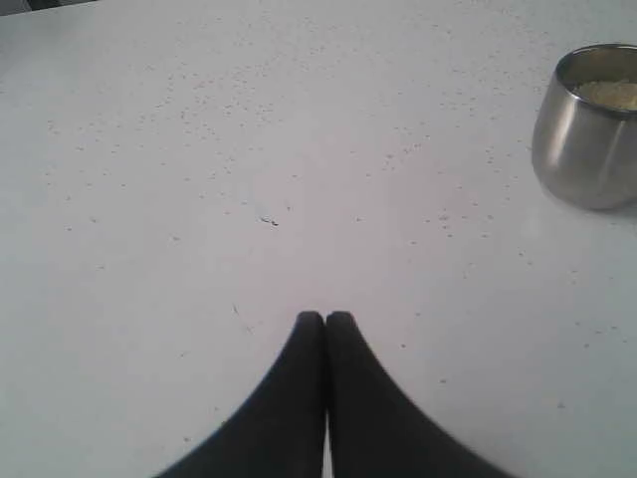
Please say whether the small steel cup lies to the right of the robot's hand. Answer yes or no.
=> Yes.
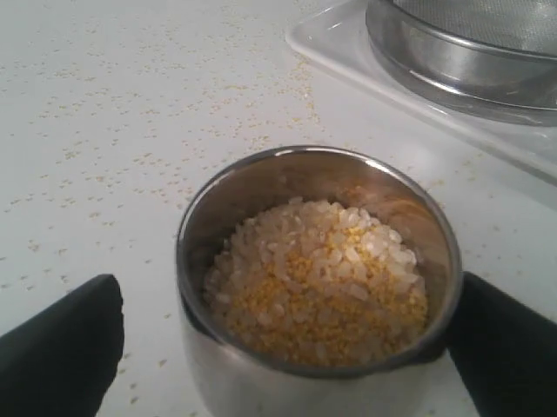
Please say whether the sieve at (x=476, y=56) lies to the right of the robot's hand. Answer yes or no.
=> Yes.
